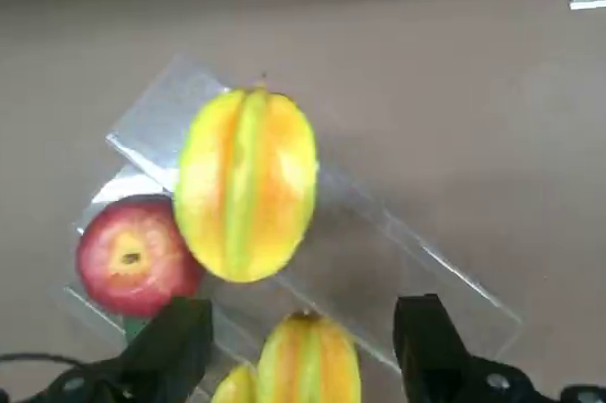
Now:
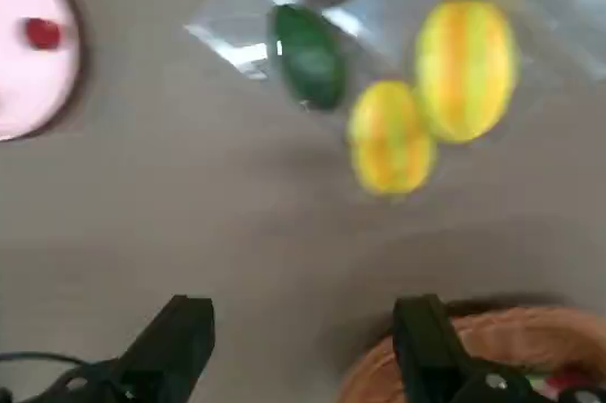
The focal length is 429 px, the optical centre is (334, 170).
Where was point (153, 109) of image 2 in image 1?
[4, 369]
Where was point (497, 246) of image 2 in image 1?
out of view
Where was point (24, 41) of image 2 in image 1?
out of view
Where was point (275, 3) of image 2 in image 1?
hidden
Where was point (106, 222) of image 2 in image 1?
out of view
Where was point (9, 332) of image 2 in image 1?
out of view
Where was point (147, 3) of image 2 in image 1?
[12, 256]
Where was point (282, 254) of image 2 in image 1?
out of view
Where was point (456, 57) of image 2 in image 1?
[289, 395]
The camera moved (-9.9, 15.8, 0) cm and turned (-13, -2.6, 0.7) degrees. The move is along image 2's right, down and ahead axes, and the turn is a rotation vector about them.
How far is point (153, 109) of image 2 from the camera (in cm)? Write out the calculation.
In image 1: (4, 369)
Lens distortion: small
Without the rotation = (4, 369) rotated by (13, 2.6, -0.7) degrees = (58, 259)
Shift in y = 259 - 109 = 150 px
Pixels from centre = 259 - 170 = 89 px
Depth = (focal length * move down - pixels from centre * move ahead) / shift = (429 * 15.8 - 89 * 0) / 150 = (6778.2 - 0) / 150 = 6778.2 / 150 = 45.2 cm
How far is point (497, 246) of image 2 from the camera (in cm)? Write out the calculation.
In image 1: out of view, so can't triangulate
Depth by eye ≈ 48.5 cm
